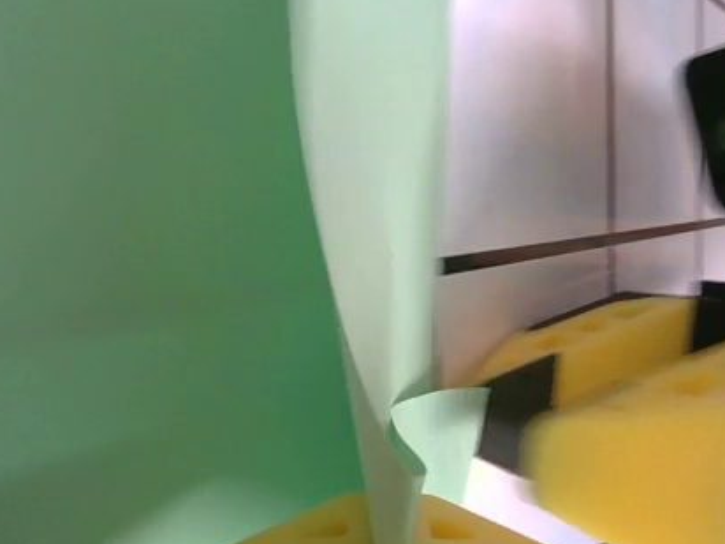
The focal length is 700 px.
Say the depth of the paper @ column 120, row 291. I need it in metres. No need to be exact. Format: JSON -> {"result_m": 0.09}
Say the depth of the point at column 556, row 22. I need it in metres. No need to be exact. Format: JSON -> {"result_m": 0.19}
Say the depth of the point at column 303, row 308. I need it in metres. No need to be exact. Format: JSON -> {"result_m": 0.12}
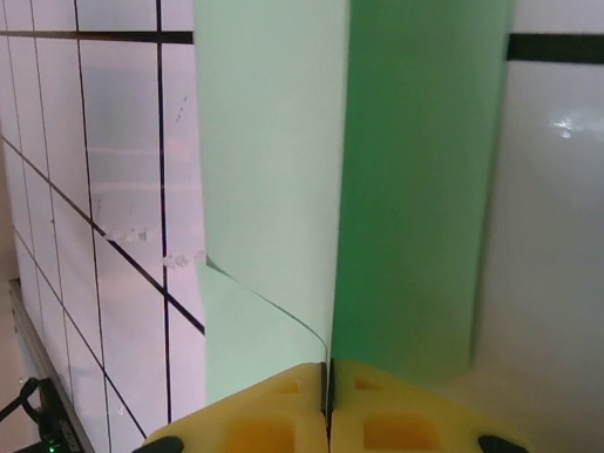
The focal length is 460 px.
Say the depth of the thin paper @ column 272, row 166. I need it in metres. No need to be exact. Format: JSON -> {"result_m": 0.12}
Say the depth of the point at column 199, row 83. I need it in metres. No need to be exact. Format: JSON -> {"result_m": 0.14}
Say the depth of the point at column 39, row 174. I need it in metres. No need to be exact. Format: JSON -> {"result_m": 0.36}
